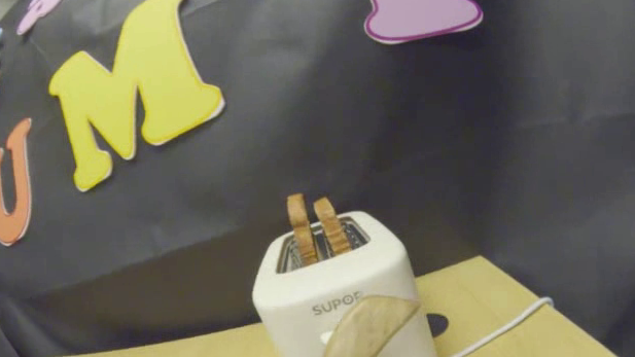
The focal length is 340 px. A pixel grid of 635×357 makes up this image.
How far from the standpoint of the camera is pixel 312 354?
216mm

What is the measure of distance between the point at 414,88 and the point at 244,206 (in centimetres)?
28.2

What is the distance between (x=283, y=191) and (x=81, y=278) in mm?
470

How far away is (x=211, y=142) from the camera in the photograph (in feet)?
1.48

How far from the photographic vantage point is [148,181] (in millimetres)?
481

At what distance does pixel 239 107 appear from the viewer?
1.426 ft

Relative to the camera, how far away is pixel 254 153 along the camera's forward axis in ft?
1.44

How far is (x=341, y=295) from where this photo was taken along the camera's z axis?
0.712 feet

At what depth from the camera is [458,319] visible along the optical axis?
0.36 m

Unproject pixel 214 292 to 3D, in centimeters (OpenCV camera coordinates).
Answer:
(-16.8, 20.1, 49.8)

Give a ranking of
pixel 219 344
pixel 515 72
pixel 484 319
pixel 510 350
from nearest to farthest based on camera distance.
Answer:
pixel 510 350 < pixel 484 319 < pixel 515 72 < pixel 219 344

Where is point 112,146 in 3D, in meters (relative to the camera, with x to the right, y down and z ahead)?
(-0.333, -0.083, 0.490)

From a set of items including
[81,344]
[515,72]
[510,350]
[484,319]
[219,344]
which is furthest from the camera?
[81,344]

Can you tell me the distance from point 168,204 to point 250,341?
269 millimetres

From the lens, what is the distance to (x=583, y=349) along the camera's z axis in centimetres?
22.3

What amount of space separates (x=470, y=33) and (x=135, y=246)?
0.61 m

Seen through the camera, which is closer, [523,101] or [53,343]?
[523,101]

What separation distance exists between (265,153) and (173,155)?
0.469 ft

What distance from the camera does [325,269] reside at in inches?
9.73

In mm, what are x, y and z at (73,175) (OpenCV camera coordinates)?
(-450, -42, 517)

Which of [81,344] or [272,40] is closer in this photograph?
[272,40]

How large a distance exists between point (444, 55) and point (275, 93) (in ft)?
0.71

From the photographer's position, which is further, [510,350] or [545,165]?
[545,165]
